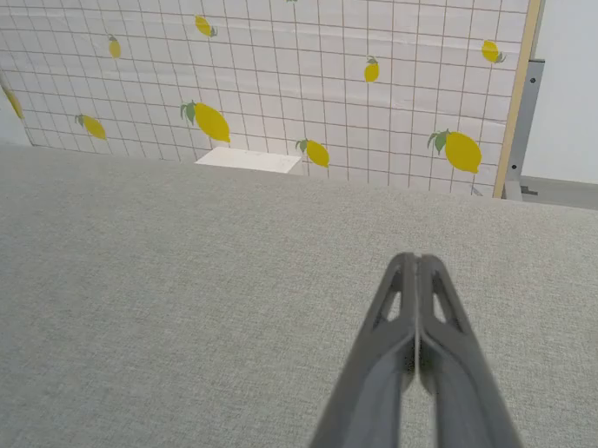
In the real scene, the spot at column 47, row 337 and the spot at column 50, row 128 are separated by 1135 mm, point to point.
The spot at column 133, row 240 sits 393 mm from the camera.
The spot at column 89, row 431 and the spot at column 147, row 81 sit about 974 mm from each other.
